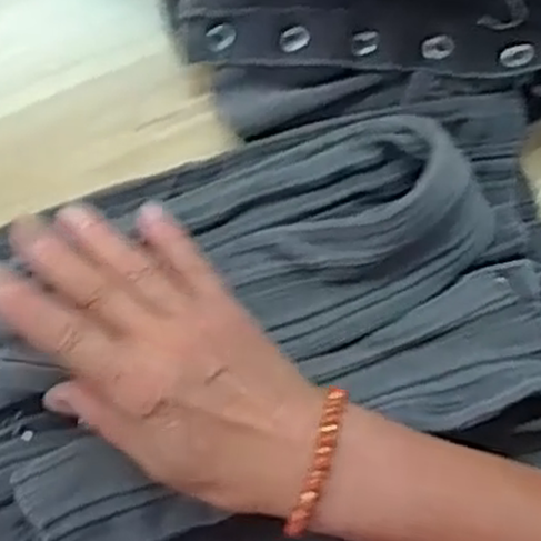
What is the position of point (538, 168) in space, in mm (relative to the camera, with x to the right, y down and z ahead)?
(136, -51, 473)

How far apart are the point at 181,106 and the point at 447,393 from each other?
7.89 inches

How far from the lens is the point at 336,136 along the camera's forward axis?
1.466ft

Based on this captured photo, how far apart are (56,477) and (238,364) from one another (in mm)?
117

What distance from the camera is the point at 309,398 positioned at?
0.384 meters

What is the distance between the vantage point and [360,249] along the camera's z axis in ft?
1.420

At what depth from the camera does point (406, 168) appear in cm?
43.7

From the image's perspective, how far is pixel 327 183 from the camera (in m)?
0.444

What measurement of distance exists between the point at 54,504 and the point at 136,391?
9.7 cm

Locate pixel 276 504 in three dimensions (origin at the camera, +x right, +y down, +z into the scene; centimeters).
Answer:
(0.2, 10.0, 37.0)

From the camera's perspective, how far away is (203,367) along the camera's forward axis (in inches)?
14.28

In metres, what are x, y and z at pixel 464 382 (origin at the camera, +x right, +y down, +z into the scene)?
(0.092, 0.054, 0.429)

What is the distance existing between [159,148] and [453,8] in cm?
15.8

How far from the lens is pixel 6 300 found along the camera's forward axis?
354mm

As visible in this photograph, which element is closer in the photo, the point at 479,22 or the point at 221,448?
the point at 221,448

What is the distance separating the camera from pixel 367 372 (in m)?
0.439

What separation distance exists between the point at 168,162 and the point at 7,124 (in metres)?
0.095

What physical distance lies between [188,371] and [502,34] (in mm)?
227

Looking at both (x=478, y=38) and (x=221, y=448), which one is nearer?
(x=221, y=448)

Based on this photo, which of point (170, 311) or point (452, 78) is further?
point (452, 78)

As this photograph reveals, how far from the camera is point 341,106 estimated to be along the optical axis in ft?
1.485
